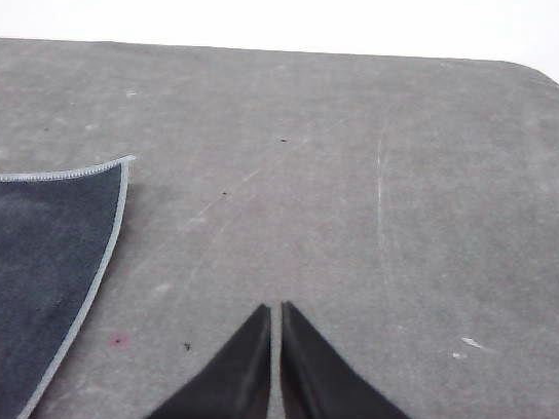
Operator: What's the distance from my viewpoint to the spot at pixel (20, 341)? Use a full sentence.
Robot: The camera sees the spot at pixel (20, 341) at a depth of 24 cm.
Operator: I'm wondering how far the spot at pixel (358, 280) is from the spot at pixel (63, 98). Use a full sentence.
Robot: Measured in 3D, the distance from the spot at pixel (63, 98) to the spot at pixel (358, 280) is 39 cm.
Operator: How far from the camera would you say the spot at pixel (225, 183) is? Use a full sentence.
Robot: The distance between the lens and the spot at pixel (225, 183) is 38 cm.
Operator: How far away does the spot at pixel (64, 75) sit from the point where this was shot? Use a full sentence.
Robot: Along the camera's viewing axis, the spot at pixel (64, 75) is 56 cm out.
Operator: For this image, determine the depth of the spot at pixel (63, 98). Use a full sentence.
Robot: The depth of the spot at pixel (63, 98) is 50 cm.
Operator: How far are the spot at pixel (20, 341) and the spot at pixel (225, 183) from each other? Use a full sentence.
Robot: Taking depth into account, the spot at pixel (20, 341) and the spot at pixel (225, 183) are 19 cm apart.
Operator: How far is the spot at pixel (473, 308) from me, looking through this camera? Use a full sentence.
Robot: The picture puts the spot at pixel (473, 308) at a depth of 28 cm.
